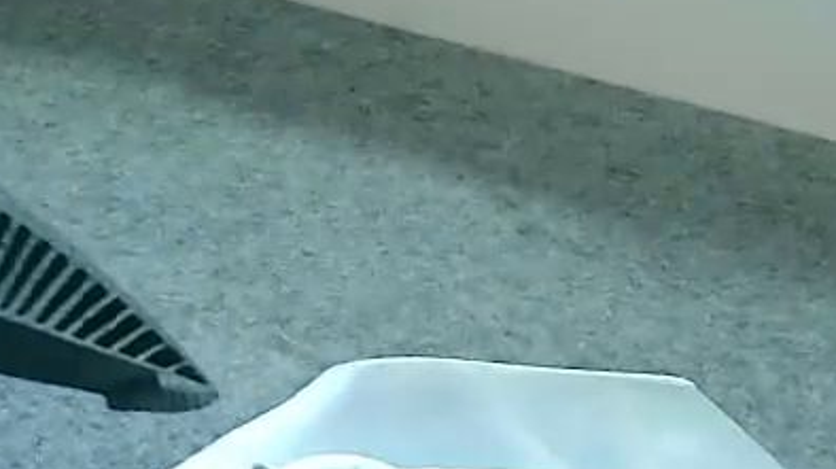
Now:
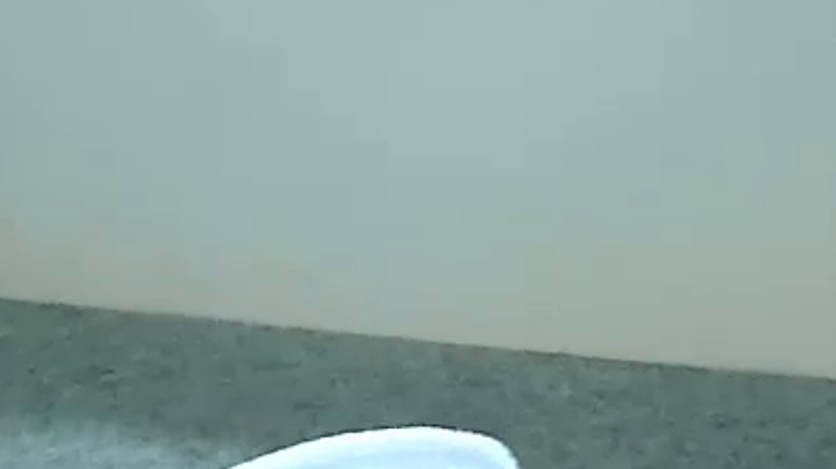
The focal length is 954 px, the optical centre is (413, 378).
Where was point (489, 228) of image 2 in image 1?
out of view
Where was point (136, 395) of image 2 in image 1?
[451, 132]
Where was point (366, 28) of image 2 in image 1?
out of view
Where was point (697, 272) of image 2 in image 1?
out of view
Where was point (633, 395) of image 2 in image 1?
out of view
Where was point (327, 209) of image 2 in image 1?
out of view
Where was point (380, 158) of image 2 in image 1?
out of view
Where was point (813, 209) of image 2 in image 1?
out of view
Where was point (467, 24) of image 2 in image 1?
out of view
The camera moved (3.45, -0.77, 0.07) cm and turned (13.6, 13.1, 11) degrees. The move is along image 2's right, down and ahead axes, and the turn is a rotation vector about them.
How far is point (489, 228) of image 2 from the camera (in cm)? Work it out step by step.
In image 1: out of view, so can't triangulate
Depth by eye ≈ 48.0 cm
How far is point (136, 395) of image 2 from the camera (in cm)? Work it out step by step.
In image 1: (451, 132)
Lens distortion: small
With the camera's turn undone = (451, 132) rotated by (-13.6, -13.1, -11) degrees = (207, 379)
Parallax in x = 207 − 136 = 71 px
Pixels from centre = 207 − 413 = -206 px
Depth = (focal length × move right − pixels from centre × move ahead) / parallax = (954 × 3.45 − (-206) × 0.07) / 71 = (3291.3 − (-14.42)) / 71 = 3305.72 / 71 = 46.6 cm
